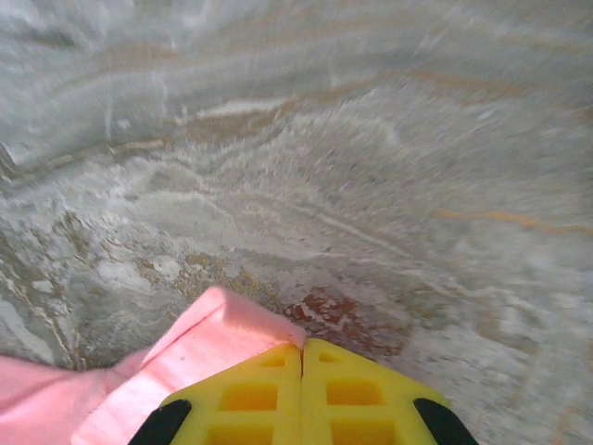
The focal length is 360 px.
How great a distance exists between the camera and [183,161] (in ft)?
0.644

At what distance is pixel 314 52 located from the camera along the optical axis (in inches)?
6.93

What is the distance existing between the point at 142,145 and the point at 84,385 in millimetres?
143

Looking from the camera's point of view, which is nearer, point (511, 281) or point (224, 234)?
point (511, 281)

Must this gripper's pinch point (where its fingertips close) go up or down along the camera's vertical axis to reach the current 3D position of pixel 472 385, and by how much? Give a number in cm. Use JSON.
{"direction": "down", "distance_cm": 3.2}

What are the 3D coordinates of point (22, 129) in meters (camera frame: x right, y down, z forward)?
(-0.180, -0.061, 0.235)

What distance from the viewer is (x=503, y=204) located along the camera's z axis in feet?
0.488

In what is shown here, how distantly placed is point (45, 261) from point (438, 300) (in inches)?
9.03

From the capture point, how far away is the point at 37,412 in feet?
0.709

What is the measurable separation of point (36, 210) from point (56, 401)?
11.7cm

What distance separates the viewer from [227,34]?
0.627 feet

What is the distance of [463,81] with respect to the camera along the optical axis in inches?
6.11

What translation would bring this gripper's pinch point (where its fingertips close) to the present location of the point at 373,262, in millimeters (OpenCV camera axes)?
(33, -17, 71)

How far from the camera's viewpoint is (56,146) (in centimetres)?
22.5

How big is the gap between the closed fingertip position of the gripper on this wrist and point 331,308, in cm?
7.7

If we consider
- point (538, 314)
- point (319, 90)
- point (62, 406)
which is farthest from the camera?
point (62, 406)

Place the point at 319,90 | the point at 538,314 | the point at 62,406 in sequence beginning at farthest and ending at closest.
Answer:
the point at 62,406
the point at 319,90
the point at 538,314

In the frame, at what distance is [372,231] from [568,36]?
0.362 ft

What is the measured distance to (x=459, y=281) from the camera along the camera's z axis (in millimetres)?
153

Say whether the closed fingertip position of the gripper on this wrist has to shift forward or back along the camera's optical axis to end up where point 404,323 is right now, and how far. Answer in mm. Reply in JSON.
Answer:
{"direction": "forward", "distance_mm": 66}

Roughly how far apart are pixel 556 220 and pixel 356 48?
11.4 centimetres

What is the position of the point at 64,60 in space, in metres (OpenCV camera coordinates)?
(-0.147, -0.102, 0.226)

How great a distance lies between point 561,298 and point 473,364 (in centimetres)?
4.3

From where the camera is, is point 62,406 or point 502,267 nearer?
point 502,267

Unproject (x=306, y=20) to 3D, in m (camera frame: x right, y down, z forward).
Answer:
(0.004, -0.100, 0.178)

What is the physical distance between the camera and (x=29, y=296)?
227mm
